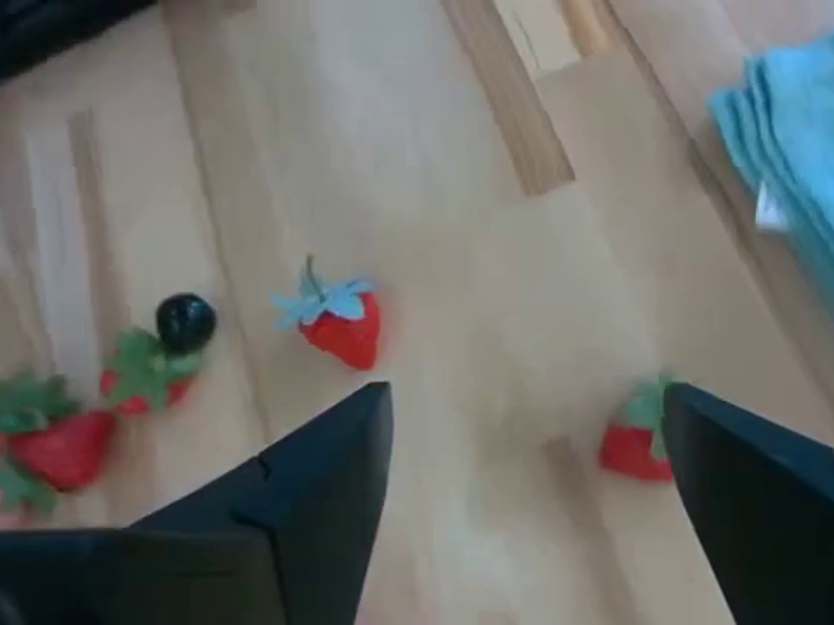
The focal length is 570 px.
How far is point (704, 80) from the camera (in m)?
0.25
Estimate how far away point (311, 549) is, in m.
0.07
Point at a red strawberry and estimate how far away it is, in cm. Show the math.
Location: (61, 452)
Endpoints: (58, 422), (81, 487)
Size in pixels = sqrt((81 - 58)**2 + (487 - 422)**2) = 69 px
True size ~ 3.1 cm
Depth = focal length * true size / size in pixels = 570 * 3.1 / 69 = 25.6 cm
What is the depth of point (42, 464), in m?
0.24
